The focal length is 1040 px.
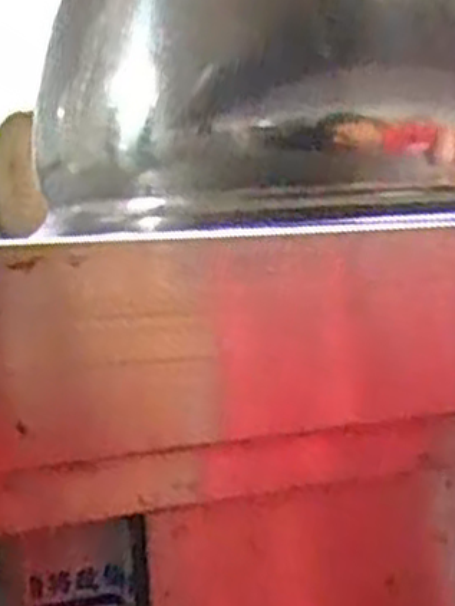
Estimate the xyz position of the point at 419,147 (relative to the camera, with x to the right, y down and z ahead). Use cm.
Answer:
(7.0, -5.6, 38.2)

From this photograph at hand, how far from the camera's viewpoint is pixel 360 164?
37.9cm

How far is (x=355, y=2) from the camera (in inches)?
15.99

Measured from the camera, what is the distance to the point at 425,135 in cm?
38.5

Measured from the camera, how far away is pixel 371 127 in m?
0.38

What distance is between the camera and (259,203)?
363 mm

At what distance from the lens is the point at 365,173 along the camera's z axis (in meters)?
0.38

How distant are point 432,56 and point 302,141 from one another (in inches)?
2.91

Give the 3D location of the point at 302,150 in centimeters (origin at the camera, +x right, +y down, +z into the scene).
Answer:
(2.7, -5.5, 38.5)

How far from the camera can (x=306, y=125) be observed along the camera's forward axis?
1.258ft

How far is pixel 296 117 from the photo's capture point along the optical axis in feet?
1.27

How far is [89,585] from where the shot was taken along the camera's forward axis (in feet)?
1.16

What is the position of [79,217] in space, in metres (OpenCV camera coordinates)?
(-0.056, -0.032, 0.405)
